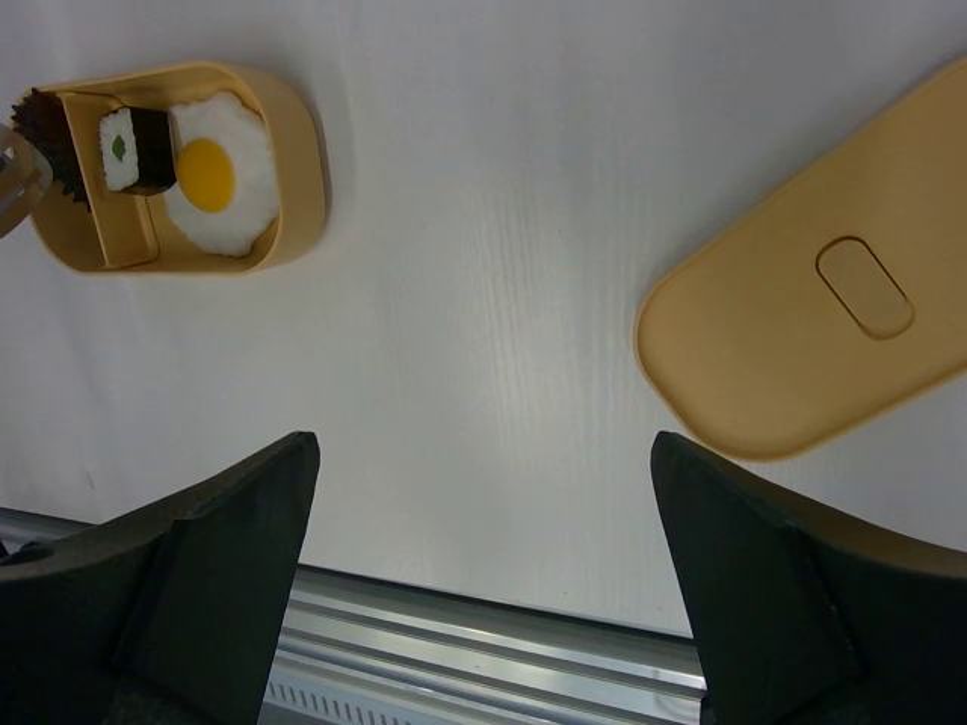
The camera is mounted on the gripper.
Question: Quick check: is the fried egg left or right of the hand in the frame?
Answer: Left.

Question: Compared with the lid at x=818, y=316, is the gripper farther left?
Answer: Yes.

Question: Going by the picture alone, is the lid up or down from the fried egg? One word.
Answer: Down.

Question: Tell me: right or left, which way does the rice roll have to move to be centred across the width of the photo?
Answer: Right.

Question: Which direction on screen, down or up, brings the rice roll to the lid?
Answer: Down.

